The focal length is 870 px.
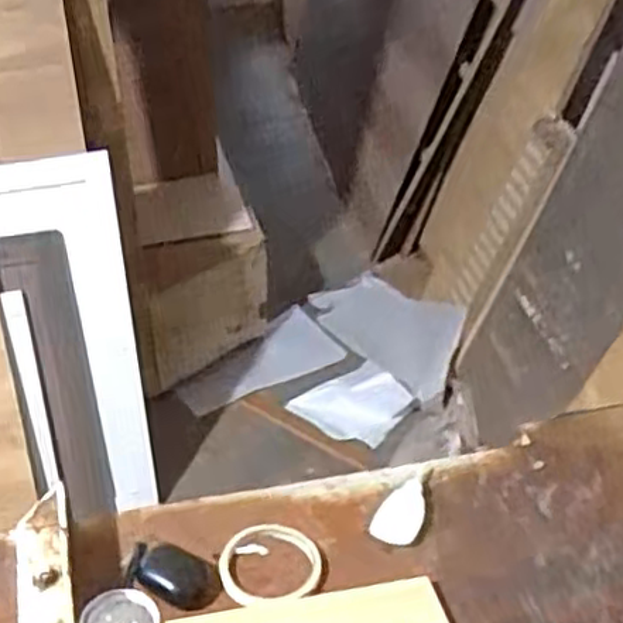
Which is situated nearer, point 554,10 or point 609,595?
point 609,595

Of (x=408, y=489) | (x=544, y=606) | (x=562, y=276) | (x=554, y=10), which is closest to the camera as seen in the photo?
(x=544, y=606)

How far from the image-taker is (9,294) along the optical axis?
5.261 ft

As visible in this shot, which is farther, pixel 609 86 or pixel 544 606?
pixel 609 86

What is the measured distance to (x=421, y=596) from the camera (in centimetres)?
73.1

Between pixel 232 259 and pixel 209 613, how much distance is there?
1.405m

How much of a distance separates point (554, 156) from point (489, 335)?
0.387 meters

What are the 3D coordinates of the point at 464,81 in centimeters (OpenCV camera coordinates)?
(37.0, -57.0, 243.1)

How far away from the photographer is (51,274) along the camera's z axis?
5.271ft

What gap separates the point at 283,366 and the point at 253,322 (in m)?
0.197

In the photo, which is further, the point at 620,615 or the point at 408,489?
the point at 408,489

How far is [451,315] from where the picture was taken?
240.1 cm

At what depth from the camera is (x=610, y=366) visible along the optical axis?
1.584 m

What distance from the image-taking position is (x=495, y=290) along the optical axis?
2041mm

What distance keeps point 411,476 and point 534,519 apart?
4.58 inches

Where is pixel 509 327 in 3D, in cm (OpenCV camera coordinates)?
(41.3, 4.3, 198.7)

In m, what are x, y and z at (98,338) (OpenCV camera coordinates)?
(-0.428, 0.053, 1.722)

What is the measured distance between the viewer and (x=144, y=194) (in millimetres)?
2336

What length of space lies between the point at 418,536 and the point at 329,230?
2118 mm

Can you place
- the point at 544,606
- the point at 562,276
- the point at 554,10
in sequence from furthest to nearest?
the point at 554,10
the point at 562,276
the point at 544,606

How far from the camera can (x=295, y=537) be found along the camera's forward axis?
2.609 ft

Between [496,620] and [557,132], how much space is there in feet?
4.555

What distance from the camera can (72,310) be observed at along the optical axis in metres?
1.616
